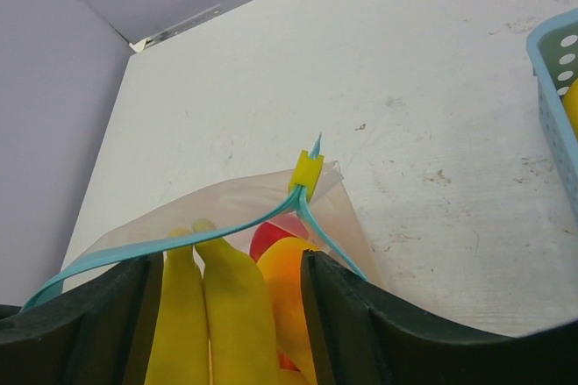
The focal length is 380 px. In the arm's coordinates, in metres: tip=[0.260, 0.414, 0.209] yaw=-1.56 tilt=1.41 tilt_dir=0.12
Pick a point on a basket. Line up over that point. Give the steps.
Basket: pixel (570, 41)
Spot straight below the gripper: (376, 336)
Error right in the image ~ 0.170 m
Error up in the image ~ 0.153 m
Image right, in the arm's axes = (cos(yaw), sin(yaw)) = (cos(-1.56), sin(-1.56)) = (0.011, -1.000)
Image up, in the arm's axes = (-sin(yaw), cos(yaw)) = (1.000, 0.011)
Move = error right * image right + error up * image up = 0.170 * (0.011, -1.000) + 0.153 * (1.000, 0.011) = (0.155, -0.168) m
Target = tip + move = (0.260, 0.414) + (0.155, -0.168) = (0.415, 0.246) m
Length of the move = sqrt(0.155**2 + (-0.168)**2) = 0.229 m
Already lined up (within 0.02 m)? 0.229 >= 0.02, so no
